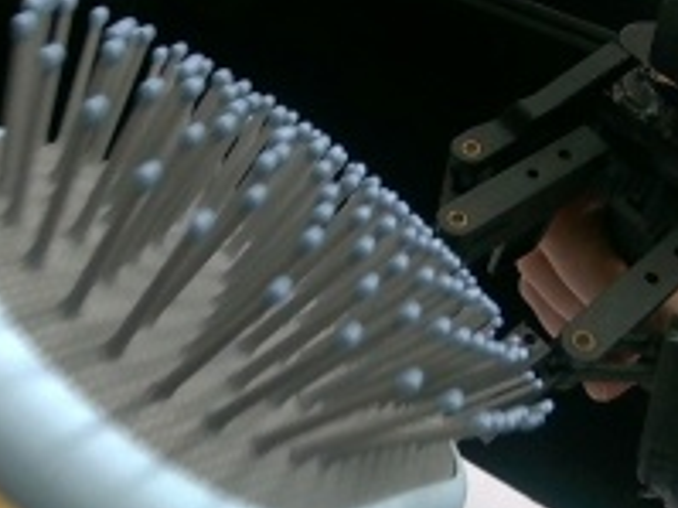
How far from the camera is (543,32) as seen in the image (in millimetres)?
1246

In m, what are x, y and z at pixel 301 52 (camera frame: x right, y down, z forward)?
(-0.076, -0.379, 1.424)

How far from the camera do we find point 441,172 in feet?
4.401

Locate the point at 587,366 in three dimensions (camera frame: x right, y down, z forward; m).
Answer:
(0.054, 0.025, 0.175)

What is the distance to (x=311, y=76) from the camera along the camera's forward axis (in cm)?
141.9

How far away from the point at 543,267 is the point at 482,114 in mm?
1093

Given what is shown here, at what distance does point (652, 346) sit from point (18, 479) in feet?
0.534

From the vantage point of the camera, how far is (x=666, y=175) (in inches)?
7.89

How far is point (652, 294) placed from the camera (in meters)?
0.180

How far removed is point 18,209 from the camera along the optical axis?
0.064 meters

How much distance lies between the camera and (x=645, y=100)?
0.201 metres

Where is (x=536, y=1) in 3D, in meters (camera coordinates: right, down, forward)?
(0.305, -0.398, 1.256)

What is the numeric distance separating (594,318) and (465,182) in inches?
2.01

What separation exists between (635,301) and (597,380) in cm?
2.0

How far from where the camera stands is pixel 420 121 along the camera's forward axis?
134.4 cm

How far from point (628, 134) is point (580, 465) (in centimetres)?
115.2

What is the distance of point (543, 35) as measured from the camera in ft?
4.092
